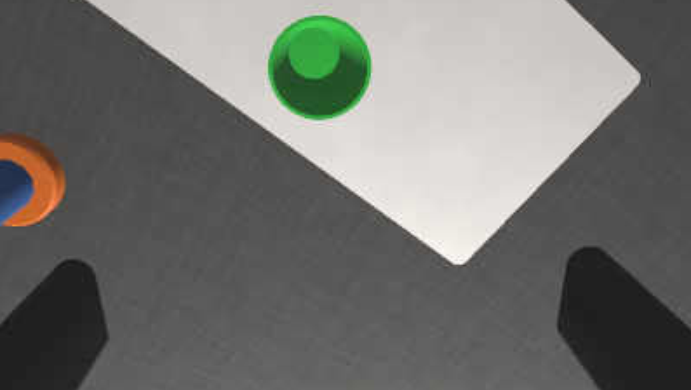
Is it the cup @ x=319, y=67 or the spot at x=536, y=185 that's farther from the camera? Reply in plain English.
The more distant is the spot at x=536, y=185.

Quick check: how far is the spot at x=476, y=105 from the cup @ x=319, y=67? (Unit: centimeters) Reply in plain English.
About 15.8 cm apart.

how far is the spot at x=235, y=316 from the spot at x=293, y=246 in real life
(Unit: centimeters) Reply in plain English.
10.8 cm

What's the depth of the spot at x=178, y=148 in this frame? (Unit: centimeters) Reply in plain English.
Close to 45.4 cm.

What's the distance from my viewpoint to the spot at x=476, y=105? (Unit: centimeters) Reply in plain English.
Maybe 46.9 cm.

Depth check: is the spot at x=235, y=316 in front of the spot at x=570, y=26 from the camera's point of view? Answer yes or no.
no

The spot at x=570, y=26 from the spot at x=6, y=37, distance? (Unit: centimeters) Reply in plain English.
approx 51.3 cm

